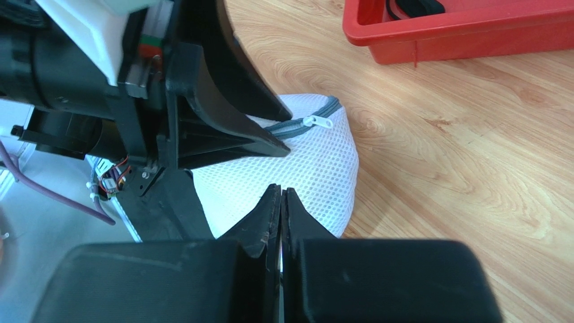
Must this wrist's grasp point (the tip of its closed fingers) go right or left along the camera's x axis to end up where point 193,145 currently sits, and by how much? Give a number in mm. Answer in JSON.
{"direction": "left", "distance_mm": 53}

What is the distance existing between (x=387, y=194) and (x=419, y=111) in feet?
0.295

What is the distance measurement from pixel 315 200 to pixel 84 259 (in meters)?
0.188

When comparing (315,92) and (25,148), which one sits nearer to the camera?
(315,92)

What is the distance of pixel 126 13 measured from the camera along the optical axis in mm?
104

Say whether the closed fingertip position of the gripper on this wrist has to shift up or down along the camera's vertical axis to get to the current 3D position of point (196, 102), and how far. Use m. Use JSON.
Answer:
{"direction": "up", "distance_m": 0.040}

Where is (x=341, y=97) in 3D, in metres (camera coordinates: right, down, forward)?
(0.067, -0.072, 0.332)

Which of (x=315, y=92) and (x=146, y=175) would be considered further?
(x=146, y=175)

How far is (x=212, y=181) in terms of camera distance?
0.710 ft

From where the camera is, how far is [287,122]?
214 millimetres

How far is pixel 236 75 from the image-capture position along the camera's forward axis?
169mm

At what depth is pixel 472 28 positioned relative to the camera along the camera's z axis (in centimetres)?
21.6

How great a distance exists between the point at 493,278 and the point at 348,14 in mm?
258

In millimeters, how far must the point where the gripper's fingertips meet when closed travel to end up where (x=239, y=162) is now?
70

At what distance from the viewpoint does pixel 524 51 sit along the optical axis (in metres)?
0.256

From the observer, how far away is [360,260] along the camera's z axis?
0.033m

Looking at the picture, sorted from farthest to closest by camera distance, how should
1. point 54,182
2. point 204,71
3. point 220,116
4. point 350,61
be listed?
point 54,182
point 350,61
point 220,116
point 204,71

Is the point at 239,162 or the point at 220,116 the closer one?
the point at 220,116

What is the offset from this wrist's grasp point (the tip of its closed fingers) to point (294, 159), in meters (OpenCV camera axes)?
(0.009, -0.018, 0.062)

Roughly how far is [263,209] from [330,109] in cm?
14.0

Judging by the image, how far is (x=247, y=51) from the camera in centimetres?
41.4

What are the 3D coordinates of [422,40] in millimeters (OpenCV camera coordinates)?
(126, -109, 260)

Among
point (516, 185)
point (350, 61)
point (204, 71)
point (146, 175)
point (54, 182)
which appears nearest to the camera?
point (204, 71)

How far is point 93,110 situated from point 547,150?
0.327 m

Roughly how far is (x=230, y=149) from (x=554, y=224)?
0.258 meters

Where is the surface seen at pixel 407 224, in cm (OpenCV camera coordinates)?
(11.7, 6.0, 27.2)

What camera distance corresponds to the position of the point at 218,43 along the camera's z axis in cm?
14.7
